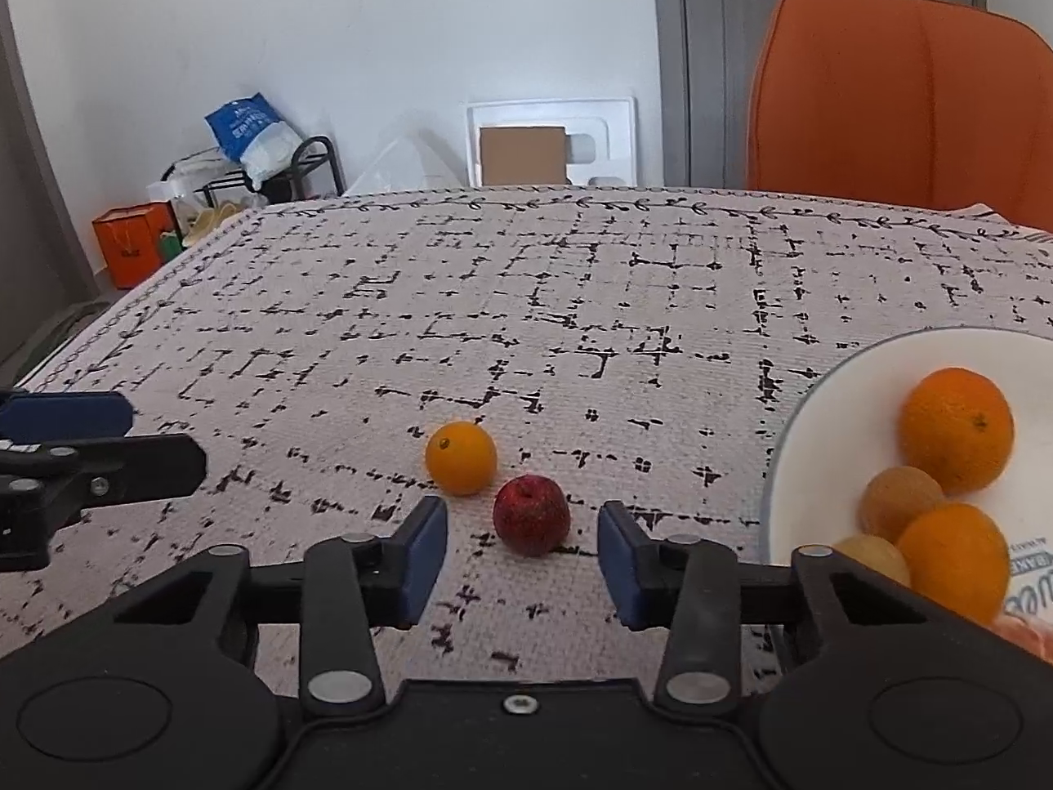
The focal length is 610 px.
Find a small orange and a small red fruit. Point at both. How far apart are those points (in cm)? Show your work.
Small orange: at (461, 457), depth ≈ 20.0 cm
Small red fruit: at (532, 515), depth ≈ 17.7 cm
Offset across the image ≈ 2.7 cm
Depth offset = 20.0 − 17.7 = 2.3 cm
Total distance = √(offset across the image² + depth offset²) = √(2.7² + 2.3²) = 3.5 cm
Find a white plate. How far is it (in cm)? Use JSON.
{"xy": [830, 398], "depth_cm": 17.2}
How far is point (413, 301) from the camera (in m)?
0.317
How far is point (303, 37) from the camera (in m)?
1.586
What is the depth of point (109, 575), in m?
0.187
